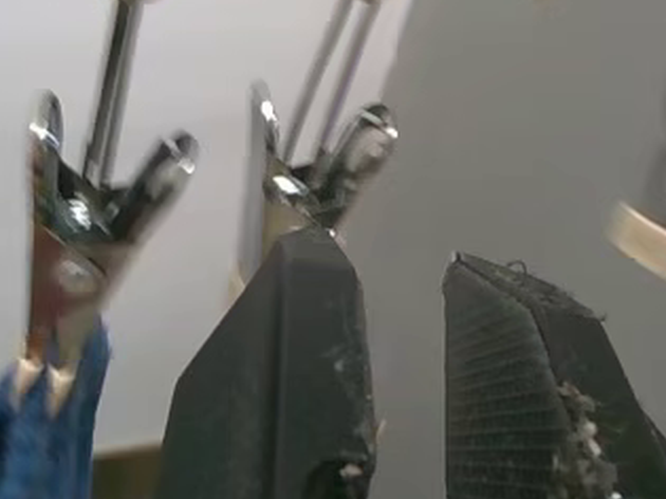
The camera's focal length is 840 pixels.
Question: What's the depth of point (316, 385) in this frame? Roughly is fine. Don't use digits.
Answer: seven centimetres

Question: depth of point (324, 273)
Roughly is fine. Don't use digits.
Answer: eight centimetres

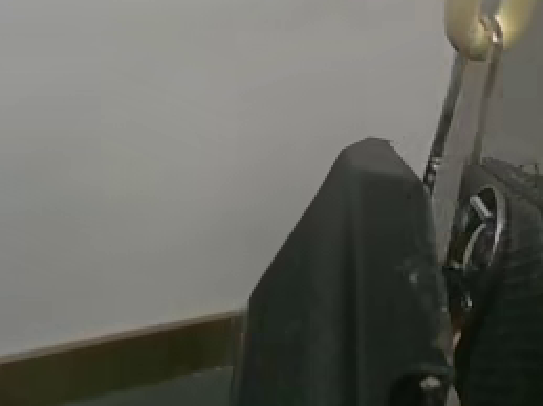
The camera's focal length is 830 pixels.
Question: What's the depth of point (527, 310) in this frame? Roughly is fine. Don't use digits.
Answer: seven centimetres

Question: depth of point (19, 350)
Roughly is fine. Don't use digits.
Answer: eighty-four centimetres

